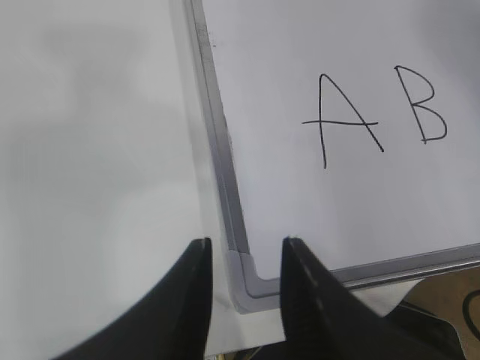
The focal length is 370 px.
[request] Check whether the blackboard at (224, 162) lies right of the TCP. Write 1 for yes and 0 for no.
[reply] 0
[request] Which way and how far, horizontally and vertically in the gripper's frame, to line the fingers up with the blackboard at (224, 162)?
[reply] 0.7 inches left, then 1.4 inches down
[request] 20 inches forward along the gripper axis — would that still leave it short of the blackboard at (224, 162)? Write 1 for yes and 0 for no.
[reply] 0
